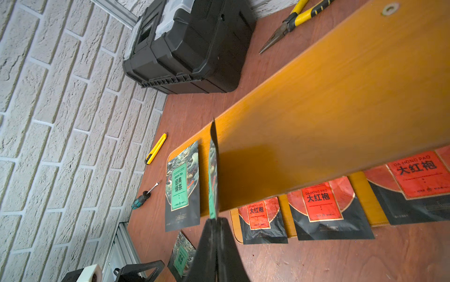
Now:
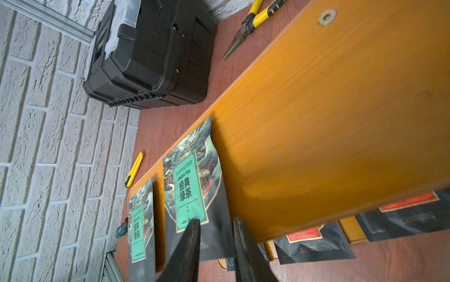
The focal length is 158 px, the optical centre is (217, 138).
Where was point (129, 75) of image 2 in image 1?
[176, 55]
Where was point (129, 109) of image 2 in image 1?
[157, 93]
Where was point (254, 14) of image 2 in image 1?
[296, 13]
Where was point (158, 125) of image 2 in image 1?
[185, 110]
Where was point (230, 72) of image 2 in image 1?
[265, 65]
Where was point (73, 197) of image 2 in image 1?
[99, 165]
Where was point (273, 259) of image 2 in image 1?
[291, 236]
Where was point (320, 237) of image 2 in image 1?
[342, 218]
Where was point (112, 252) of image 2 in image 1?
[124, 223]
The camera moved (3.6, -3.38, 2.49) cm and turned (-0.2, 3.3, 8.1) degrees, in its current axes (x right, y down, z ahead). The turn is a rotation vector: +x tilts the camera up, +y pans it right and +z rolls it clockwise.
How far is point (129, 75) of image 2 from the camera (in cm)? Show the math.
Match in image 1: (176, 55)
Lens distortion: small, but non-square pixels can throw off triangulation
Depth: about 26.8 cm
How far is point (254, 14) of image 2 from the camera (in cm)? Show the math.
Match in image 1: (296, 13)
Lens distortion: small, but non-square pixels can throw off triangulation
Depth: about 29.2 cm
